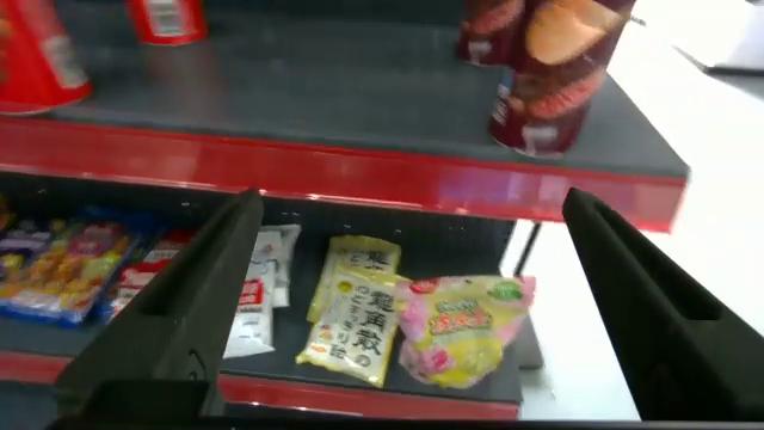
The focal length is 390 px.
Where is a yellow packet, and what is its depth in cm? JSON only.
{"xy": [349, 346], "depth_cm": 59.7}
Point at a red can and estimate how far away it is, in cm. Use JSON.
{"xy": [574, 28], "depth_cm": 21.8}
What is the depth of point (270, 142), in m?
0.275
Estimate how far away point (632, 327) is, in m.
0.091
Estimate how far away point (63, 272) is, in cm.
65.8
